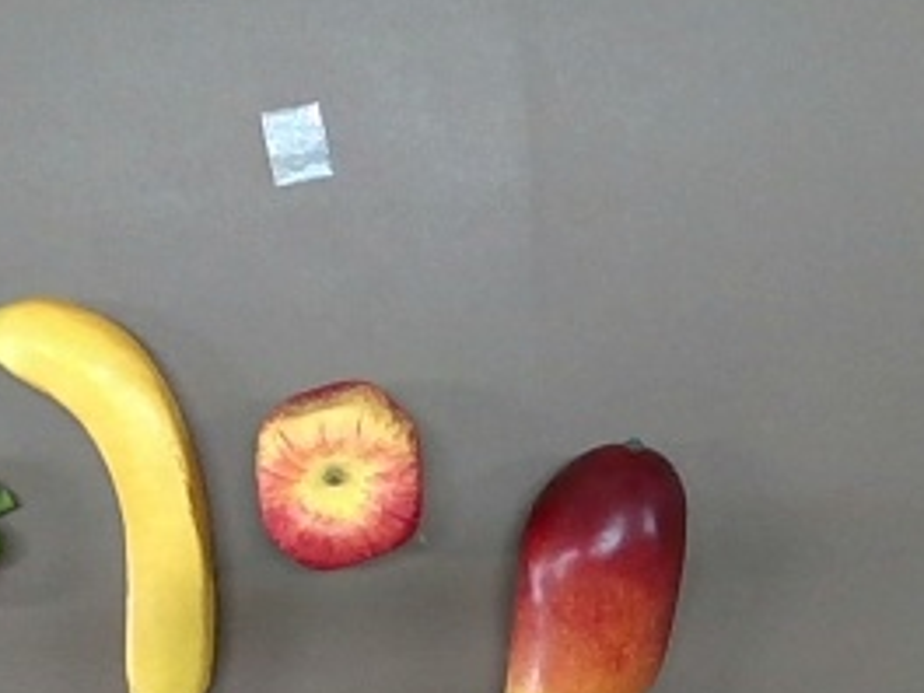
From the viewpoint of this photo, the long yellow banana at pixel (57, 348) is 526 millimeters away.
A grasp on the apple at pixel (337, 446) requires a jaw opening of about 61 millimeters.
